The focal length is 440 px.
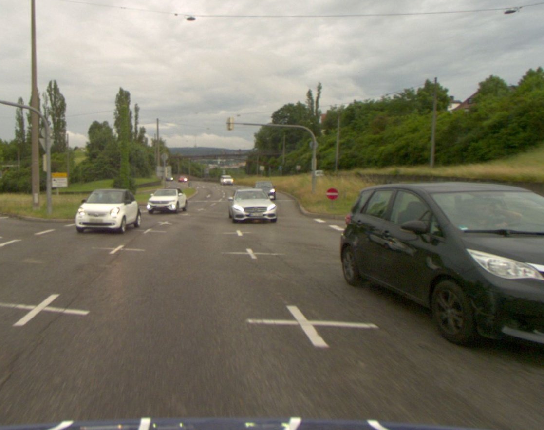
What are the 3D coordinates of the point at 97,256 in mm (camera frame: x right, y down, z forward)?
(-4267, 1035, 10089)

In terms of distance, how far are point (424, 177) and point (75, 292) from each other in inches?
2035

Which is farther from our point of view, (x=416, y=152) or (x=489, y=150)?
(x=416, y=152)

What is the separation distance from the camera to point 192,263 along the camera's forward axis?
9.62 m

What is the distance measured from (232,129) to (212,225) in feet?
55.8

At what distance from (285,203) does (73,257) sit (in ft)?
85.8

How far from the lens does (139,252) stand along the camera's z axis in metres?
11.2

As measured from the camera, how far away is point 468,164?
178ft

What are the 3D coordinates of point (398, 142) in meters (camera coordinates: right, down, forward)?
(15.81, -10.09, 68.06)

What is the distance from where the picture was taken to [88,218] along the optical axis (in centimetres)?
1377

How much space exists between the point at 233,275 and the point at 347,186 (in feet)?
72.4

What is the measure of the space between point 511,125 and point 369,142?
113 feet

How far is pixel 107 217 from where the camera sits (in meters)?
13.8

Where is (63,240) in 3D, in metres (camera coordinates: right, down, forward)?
(-6.46, 0.83, 12.54)

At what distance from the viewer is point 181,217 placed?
23254 mm

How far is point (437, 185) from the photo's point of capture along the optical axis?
49.7m

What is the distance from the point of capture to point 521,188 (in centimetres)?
3610

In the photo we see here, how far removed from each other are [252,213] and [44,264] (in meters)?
11.3

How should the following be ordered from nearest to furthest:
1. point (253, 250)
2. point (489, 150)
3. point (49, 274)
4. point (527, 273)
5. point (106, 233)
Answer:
1. point (527, 273)
2. point (49, 274)
3. point (253, 250)
4. point (106, 233)
5. point (489, 150)

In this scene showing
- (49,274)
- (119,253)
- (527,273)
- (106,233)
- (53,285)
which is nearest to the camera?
(527,273)

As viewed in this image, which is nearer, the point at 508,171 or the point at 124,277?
the point at 124,277

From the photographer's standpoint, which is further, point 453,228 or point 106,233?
point 106,233

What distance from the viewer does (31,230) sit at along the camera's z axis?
1545 centimetres
